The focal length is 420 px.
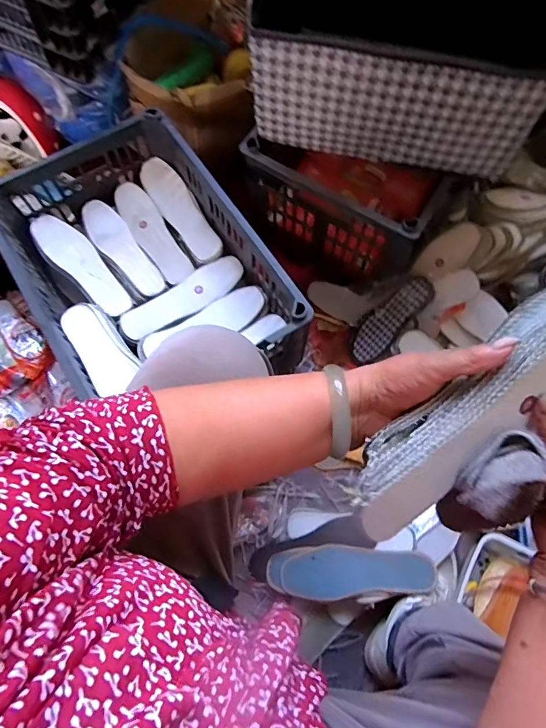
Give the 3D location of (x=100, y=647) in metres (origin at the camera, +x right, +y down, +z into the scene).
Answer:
(-0.082, 0.134, 0.201)

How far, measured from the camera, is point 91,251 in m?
0.772

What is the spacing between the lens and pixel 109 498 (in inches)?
10.48

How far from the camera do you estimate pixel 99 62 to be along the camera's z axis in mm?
769

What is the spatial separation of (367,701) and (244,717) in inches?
9.90

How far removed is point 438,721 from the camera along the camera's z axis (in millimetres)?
360

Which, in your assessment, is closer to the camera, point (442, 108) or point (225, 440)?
point (225, 440)

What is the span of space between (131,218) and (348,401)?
667 millimetres

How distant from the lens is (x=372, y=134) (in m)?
0.662

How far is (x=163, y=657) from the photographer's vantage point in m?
0.224

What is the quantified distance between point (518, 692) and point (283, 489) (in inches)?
21.53

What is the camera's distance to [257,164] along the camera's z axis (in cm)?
73.0

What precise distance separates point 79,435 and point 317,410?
0.536 feet

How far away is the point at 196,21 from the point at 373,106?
0.592m

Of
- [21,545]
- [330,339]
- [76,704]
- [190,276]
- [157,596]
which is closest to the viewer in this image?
[76,704]

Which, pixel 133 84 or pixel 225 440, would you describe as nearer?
pixel 225 440

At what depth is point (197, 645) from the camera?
24.4cm

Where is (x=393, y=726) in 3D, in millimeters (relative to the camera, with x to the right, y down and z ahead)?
(107, 320, 375)

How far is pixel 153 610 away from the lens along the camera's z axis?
0.810 feet

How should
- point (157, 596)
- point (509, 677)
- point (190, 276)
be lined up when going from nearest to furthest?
point (157, 596)
point (509, 677)
point (190, 276)

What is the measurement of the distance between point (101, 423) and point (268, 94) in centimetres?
57.9

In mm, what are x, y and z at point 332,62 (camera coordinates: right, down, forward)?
(81, -407, 573)

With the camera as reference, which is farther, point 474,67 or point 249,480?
point 474,67
